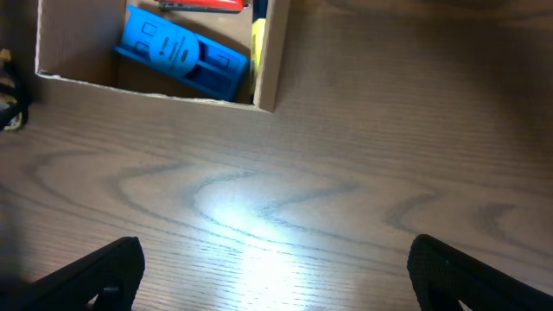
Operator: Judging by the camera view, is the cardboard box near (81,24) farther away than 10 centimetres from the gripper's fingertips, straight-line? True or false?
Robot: true
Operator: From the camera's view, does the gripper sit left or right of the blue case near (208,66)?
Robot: right
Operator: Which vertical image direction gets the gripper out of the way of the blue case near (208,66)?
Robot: down
